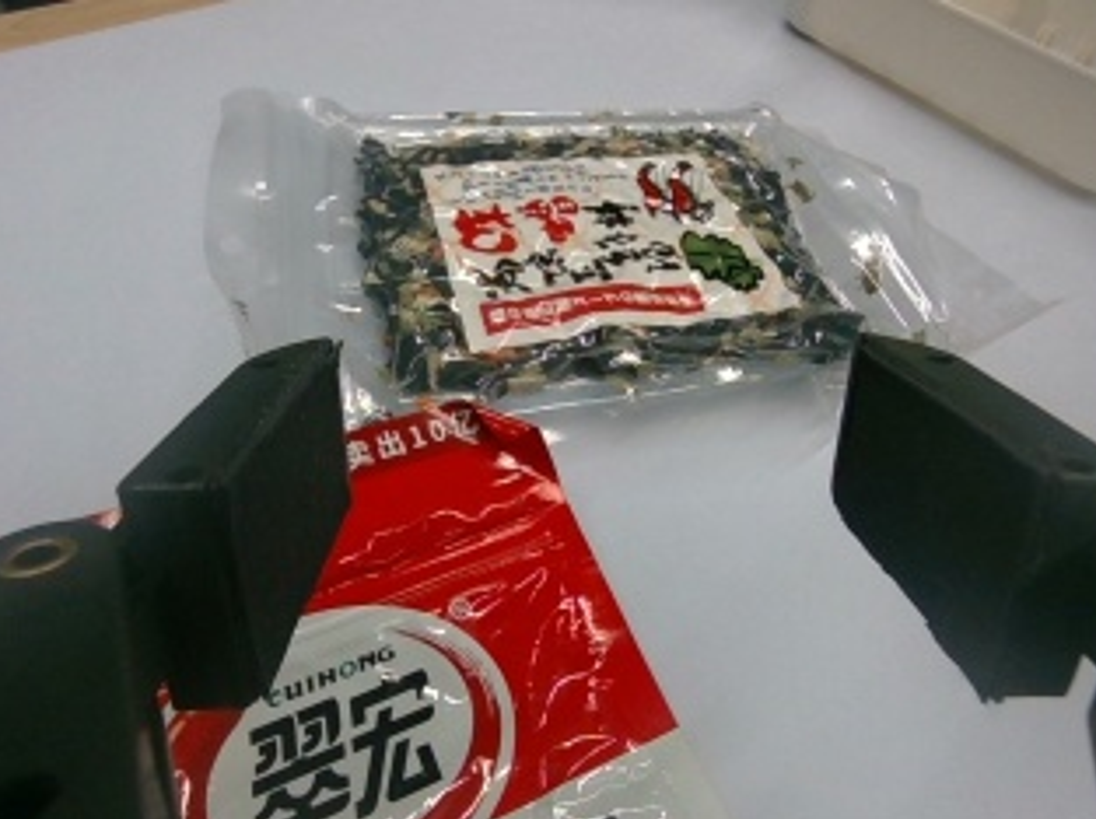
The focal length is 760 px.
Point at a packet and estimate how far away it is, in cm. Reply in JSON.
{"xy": [548, 260], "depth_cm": 26.9}
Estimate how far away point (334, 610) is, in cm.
18.5
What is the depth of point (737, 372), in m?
0.249
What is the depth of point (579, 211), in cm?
28.9
